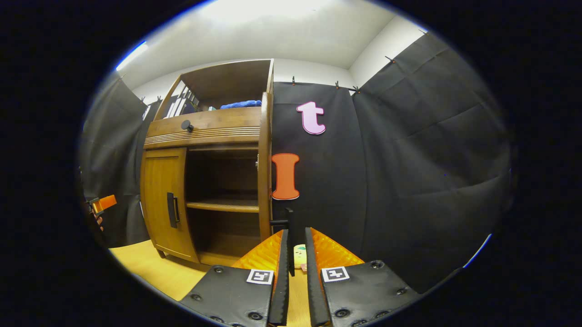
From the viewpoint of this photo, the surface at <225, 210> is 0.458 m away.
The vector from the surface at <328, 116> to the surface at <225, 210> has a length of 1.003 m.
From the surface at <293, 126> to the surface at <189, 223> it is 0.928 m.
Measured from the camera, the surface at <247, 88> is 0.850 m away.
